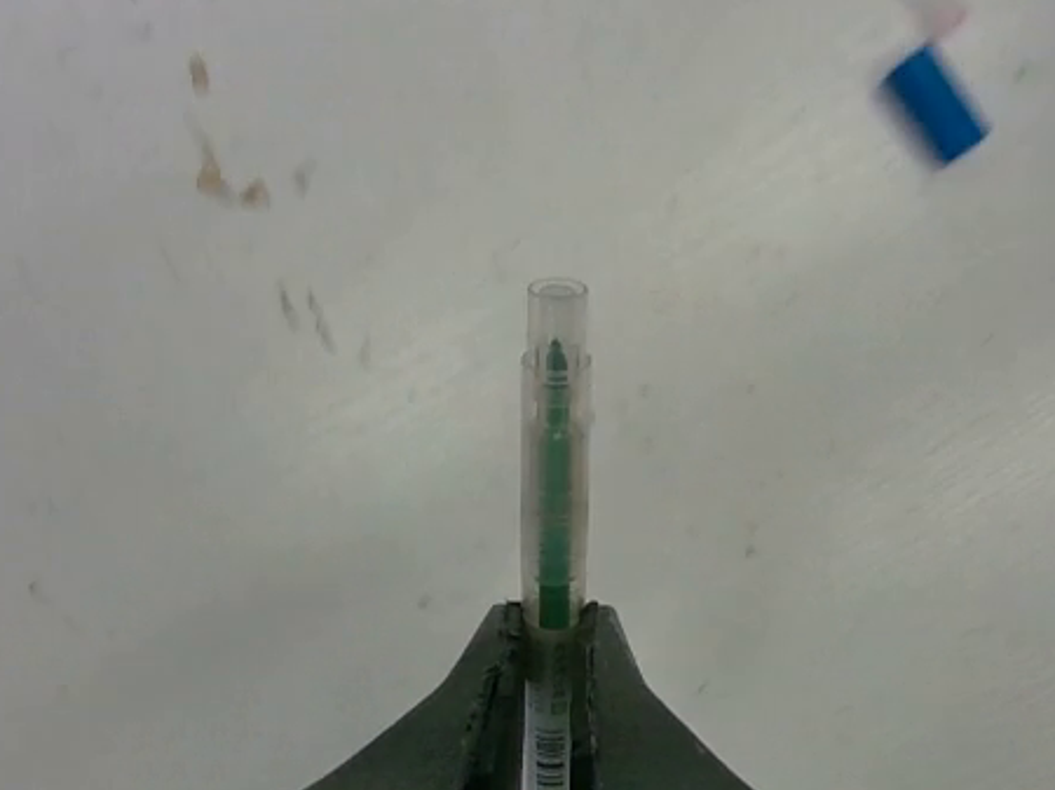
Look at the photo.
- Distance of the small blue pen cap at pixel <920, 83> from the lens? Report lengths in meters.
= 0.249
